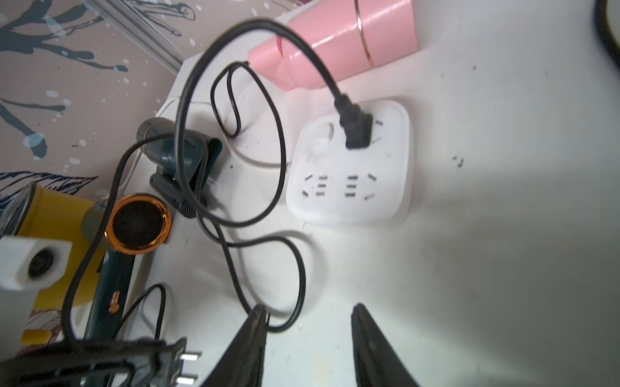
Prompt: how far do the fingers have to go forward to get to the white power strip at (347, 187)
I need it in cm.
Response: Looks like 8.4 cm.

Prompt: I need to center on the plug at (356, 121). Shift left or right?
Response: Pretty sure it's right.

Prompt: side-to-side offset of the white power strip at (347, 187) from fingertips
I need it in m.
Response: 0.028 m right or so.

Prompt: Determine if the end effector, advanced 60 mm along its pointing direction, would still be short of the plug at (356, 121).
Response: Yes

